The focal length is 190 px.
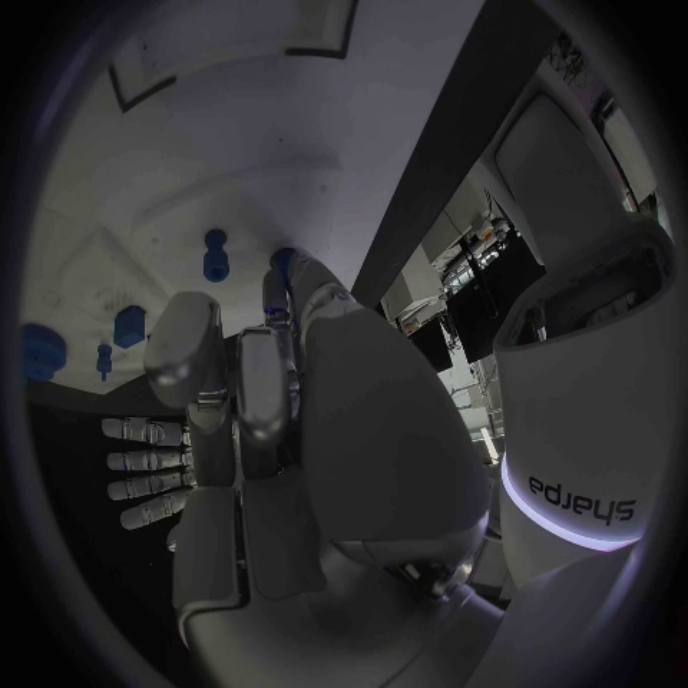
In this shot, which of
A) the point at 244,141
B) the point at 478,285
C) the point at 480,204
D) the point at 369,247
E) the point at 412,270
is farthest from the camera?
the point at 412,270

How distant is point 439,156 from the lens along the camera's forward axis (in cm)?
10.6

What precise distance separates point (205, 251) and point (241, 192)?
0.039 metres

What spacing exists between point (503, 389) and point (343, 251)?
0.188 metres

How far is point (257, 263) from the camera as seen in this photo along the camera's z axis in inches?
4.85

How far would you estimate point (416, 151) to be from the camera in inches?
3.83

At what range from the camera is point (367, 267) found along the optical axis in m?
0.220

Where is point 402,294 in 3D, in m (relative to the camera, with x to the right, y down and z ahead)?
(0.487, -0.296, 1.483)

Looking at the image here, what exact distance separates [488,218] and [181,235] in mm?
1131

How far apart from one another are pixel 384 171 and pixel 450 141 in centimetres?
5.5

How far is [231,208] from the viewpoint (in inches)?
3.12

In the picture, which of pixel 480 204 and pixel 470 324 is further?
pixel 470 324

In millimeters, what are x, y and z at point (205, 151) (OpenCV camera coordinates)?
(-56, -63, 53)

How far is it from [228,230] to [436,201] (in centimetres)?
17.5

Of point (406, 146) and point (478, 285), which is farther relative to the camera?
point (478, 285)

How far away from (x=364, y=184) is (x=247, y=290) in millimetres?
110

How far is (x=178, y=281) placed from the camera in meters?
0.099

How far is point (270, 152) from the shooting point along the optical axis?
0.222ft

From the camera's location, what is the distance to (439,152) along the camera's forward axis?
102 millimetres

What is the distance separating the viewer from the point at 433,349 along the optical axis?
1579mm

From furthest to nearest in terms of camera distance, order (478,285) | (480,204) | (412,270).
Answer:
1. (412,270)
2. (478,285)
3. (480,204)

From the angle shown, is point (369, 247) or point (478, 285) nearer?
point (369, 247)

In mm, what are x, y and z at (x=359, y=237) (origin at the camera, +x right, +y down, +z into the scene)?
(16, -72, 158)
